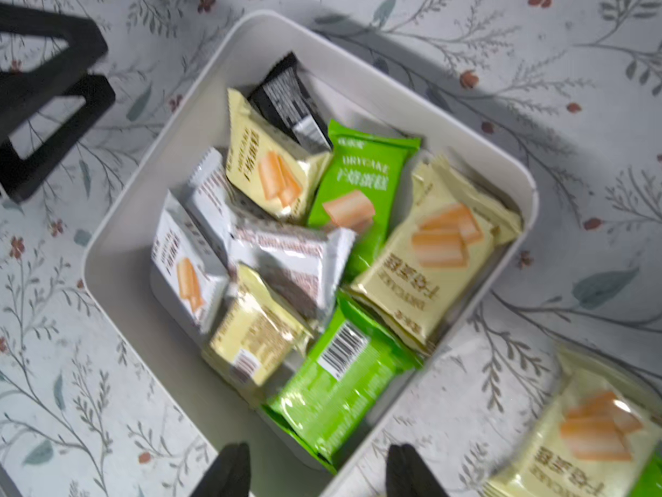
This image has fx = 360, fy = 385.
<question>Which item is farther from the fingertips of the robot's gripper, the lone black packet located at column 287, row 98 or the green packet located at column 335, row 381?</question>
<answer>lone black packet</answer>
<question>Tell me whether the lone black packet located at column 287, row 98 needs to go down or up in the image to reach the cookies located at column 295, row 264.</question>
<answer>down</answer>
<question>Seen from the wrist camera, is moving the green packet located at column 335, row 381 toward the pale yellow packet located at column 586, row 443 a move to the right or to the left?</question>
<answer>right</answer>
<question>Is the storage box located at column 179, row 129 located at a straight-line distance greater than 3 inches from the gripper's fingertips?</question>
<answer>yes</answer>
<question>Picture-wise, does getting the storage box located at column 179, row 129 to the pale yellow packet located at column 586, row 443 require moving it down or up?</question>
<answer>down</answer>
